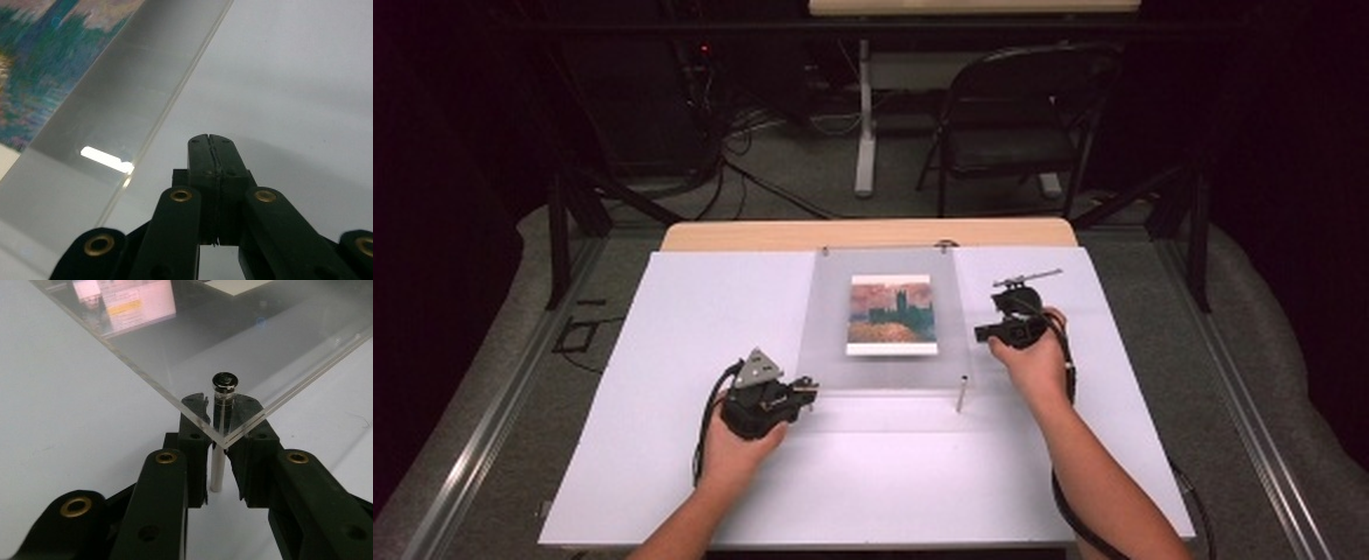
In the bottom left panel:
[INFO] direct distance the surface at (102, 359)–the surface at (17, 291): 0.106 meters
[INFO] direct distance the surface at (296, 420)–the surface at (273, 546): 0.079 meters
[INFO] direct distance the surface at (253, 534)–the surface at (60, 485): 0.095 meters
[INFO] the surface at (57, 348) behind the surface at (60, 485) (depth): 0.053 meters
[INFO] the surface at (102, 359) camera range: 0.175 meters
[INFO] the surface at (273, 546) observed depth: 0.114 meters
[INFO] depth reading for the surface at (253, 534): 0.117 meters
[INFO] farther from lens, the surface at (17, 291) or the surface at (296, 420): the surface at (17, 291)
